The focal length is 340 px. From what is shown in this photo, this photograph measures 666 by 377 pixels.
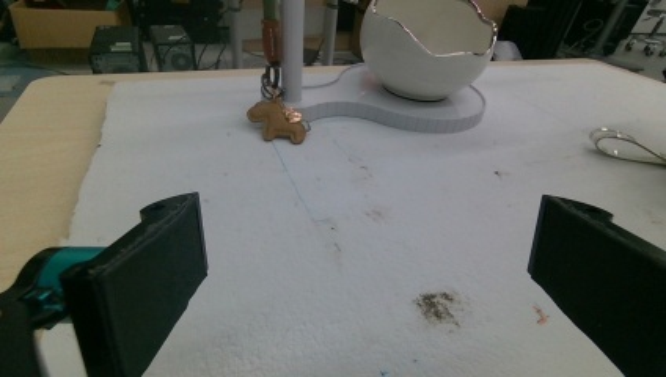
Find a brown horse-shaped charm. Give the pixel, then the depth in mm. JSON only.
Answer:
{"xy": [278, 123], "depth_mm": 297}

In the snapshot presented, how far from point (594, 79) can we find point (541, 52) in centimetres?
189.9

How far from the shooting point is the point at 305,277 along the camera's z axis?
0.185 meters

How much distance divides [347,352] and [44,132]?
1.087ft

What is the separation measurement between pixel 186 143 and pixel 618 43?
13.588ft

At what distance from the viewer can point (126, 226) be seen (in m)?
0.201

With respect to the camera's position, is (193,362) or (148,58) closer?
(193,362)

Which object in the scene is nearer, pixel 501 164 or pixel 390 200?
pixel 390 200

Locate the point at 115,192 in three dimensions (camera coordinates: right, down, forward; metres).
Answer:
(-0.144, 0.003, 0.223)

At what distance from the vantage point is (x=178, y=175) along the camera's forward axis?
0.801ft

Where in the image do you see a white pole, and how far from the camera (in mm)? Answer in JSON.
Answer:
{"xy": [291, 47], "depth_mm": 298}

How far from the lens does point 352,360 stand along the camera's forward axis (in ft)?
0.497

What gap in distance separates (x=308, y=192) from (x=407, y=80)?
0.167 metres

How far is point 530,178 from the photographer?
0.286 m

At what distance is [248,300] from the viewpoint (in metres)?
0.170

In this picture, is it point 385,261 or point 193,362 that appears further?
point 385,261

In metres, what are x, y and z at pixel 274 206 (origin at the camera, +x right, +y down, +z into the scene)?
(-0.039, 0.012, 0.227)

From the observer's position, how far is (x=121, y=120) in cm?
29.7

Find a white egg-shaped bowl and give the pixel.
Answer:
(428, 47)

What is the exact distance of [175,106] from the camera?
32.8 centimetres
